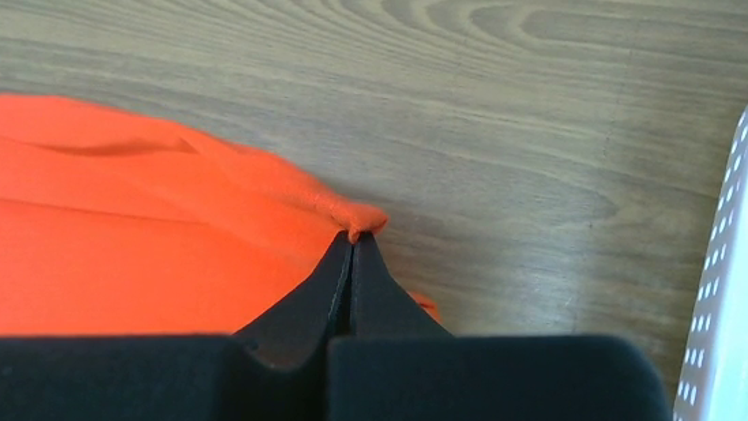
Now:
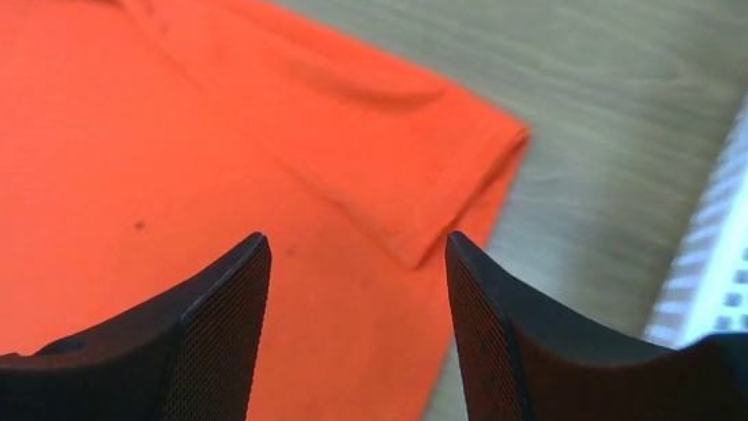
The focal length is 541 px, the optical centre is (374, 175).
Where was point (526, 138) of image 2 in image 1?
hidden
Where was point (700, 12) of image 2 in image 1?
[630, 122]
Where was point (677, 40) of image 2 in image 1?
[608, 163]
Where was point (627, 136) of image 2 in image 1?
[569, 303]
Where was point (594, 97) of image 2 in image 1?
[519, 259]
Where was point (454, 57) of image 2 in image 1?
hidden
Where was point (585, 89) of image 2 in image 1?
[505, 251]
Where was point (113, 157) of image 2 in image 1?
out of view
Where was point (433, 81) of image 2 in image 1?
hidden
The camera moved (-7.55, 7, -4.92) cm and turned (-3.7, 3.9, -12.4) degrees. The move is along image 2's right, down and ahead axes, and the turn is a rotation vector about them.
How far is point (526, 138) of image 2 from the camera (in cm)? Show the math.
Same point in image 1: hidden, so can't triangulate
Depth ≈ 26.8 cm
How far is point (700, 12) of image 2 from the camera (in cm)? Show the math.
Same point in image 1: (630, 122)
Lens distortion: small
Corrected for the turn = (630, 122) rotated by (3.7, -3.9, 12.4) degrees = (597, 140)
Shift in y = 140 − 12 = 128 px
Pixels from centre = 140 − 175 = -35 px
Depth = (focal length × move down − pixels from centre × move ahead) / shift = (541 × 7 − (-35) × (-4.92)) / 128 = (3787 − 172.2) / 128 = 3614.8 / 128 = 28.2 cm
